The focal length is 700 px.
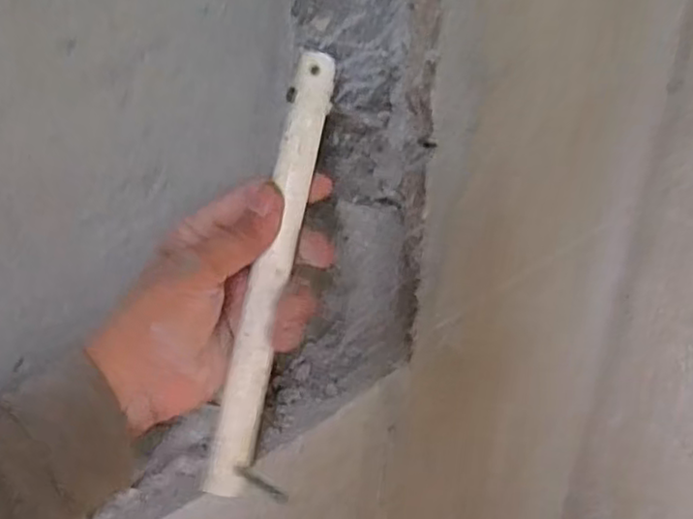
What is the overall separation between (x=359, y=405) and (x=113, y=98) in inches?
9.24

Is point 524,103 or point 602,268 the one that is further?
point 602,268

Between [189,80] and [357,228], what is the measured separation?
0.161m

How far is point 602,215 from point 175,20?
0.415 metres

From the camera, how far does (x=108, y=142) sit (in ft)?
1.171

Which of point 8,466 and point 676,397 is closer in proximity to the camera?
point 8,466

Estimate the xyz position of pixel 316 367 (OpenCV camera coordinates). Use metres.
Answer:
(-0.020, 0.073, 0.475)

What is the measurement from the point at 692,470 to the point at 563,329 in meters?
0.226

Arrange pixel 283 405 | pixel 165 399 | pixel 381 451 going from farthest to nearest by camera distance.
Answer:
pixel 381 451 > pixel 283 405 > pixel 165 399

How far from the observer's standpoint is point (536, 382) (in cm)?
66.1

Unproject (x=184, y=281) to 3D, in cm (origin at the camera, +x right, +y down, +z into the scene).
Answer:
(-7.6, 1.0, 32.7)

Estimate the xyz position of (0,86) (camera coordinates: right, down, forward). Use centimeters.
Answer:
(-15.4, -7.7, 31.2)

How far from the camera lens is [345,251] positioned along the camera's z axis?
1.633ft

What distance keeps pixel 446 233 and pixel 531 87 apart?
0.112 meters

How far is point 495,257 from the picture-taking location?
1.687 feet

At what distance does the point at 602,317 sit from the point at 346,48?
1.411ft

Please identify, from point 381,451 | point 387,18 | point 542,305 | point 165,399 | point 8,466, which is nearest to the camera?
point 8,466

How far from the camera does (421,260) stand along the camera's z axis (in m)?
0.444

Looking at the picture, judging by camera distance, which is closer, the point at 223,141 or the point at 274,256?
the point at 274,256

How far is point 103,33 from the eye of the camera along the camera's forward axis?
336 mm

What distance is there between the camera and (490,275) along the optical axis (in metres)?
0.518

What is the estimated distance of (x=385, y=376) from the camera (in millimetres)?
459

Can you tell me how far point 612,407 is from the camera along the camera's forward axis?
2.530ft
